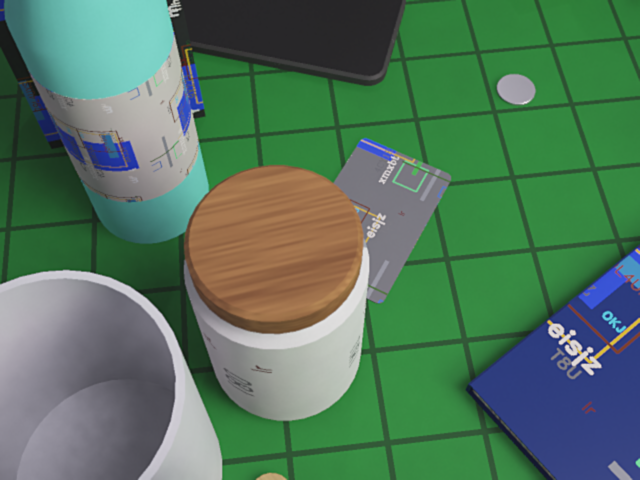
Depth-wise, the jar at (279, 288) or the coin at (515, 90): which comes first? Going with the jar.
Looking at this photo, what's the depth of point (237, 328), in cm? I'd say 28.8cm.
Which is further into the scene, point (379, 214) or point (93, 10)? I think point (379, 214).
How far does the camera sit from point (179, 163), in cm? I'd estimate 37.4cm.
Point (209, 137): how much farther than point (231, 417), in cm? Close to 7.7cm.
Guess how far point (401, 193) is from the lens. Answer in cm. Approximately 42.7cm.
